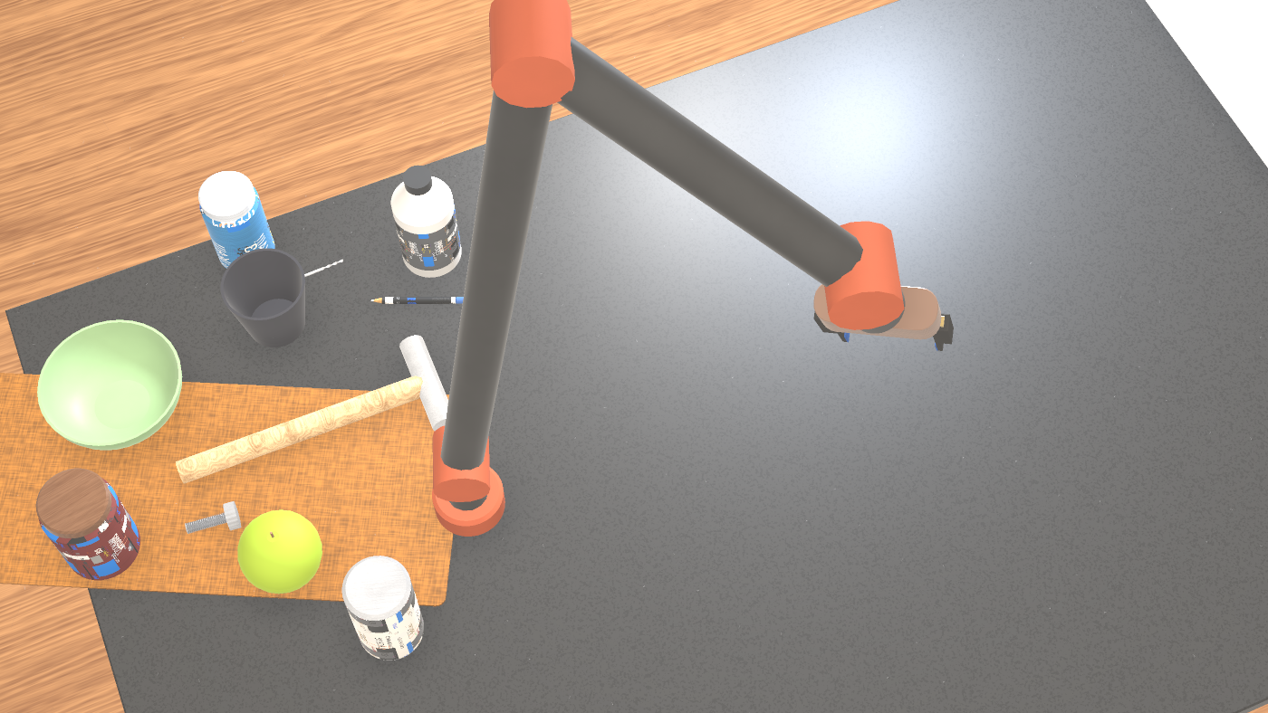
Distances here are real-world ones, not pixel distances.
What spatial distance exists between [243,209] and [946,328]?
32.14 inches

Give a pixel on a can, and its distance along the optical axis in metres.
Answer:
(383, 607), 1.684 metres

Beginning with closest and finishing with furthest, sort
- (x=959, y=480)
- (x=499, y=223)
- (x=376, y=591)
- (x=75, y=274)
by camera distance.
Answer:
(x=499, y=223) < (x=376, y=591) < (x=959, y=480) < (x=75, y=274)

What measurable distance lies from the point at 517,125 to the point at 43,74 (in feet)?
6.31

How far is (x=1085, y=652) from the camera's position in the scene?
178.8 centimetres

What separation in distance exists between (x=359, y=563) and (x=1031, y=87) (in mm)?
1000

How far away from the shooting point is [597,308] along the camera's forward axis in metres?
1.99

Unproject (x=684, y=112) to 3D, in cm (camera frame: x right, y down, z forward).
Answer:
(6.0, -29.1, 211.6)

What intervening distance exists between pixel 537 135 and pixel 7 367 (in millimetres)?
1652

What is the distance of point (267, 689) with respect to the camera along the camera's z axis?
1.77m

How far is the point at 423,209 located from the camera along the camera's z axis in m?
1.91

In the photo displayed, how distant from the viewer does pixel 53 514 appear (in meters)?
1.73

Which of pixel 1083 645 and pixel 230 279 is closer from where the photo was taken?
pixel 1083 645

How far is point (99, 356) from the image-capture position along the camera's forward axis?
6.345ft

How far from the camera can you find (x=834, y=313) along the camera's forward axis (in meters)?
1.31

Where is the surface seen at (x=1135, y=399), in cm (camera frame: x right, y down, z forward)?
(54.4, 4.7, 192.6)

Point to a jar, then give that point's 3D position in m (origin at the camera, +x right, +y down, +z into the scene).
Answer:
(234, 215), at (-0.430, -0.151, 1.908)

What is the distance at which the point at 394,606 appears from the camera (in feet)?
5.53

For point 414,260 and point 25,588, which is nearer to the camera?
point 414,260
